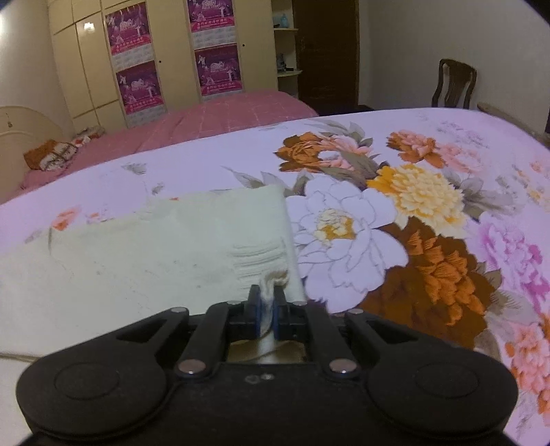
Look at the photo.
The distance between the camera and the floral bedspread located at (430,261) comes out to 18 centimetres.
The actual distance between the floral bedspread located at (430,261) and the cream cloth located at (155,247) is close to 23 centimetres.
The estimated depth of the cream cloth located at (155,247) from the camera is 21 centimetres.
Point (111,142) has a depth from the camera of 150 centimetres.
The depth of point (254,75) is 211 centimetres.
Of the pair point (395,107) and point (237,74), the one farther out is point (395,107).
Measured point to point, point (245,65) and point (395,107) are 170 centimetres apart.
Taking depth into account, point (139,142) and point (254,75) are 141 centimetres apart.
